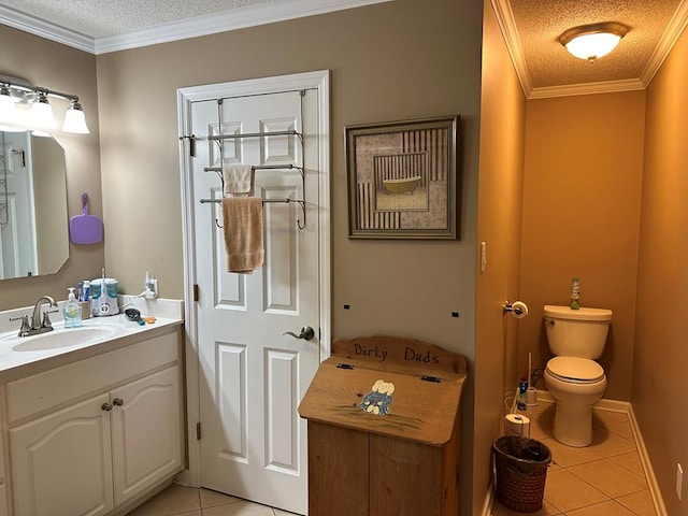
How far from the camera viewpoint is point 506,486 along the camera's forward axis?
237cm

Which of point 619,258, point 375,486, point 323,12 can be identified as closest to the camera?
point 375,486

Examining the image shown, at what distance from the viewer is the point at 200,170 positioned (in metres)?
2.37

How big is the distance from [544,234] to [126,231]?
113 inches

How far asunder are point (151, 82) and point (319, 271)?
1.38 metres

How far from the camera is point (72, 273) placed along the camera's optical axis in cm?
252

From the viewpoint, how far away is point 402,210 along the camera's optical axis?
1939 mm

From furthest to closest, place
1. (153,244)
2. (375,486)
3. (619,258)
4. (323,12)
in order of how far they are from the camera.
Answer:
1. (619,258)
2. (153,244)
3. (323,12)
4. (375,486)

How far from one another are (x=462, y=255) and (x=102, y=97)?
7.05ft

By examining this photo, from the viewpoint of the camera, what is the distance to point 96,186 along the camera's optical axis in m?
2.62

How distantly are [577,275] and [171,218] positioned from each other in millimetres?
2842

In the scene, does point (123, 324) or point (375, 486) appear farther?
point (123, 324)

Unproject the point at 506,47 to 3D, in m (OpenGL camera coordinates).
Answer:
(0.83, 1.07, -2.38)

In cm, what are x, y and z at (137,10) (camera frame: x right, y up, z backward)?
(-96, 115, -219)

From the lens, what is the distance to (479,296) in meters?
1.94

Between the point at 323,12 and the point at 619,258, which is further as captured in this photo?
the point at 619,258

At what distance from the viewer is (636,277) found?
3314 mm

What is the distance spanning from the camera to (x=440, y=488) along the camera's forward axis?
5.38 feet

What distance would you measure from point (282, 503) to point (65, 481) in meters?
0.98

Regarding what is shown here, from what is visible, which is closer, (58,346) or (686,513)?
(686,513)

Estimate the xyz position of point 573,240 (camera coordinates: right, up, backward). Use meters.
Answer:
(1.69, 0.13, -3.46)

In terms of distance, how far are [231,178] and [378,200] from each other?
686mm

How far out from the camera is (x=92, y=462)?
2.03 meters
